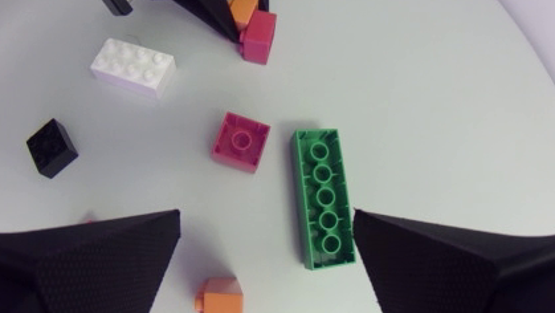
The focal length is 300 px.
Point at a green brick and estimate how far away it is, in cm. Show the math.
Location: (315, 146)
Edges: (315, 130), (330, 265)
Span in the image = √((330 - 315)² + (265 - 130)²) = 136 px
Actual span ≈ 9.5 cm
Depth = focal length · actual span / span in the image = 300 · 9.5 / 136 = 21.0 cm
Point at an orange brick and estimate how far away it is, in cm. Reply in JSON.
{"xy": [219, 301], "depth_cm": 12.7}
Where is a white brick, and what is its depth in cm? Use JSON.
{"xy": [130, 66], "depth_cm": 20.6}
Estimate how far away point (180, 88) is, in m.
0.229
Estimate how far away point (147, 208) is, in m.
0.195
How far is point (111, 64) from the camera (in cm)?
20.5
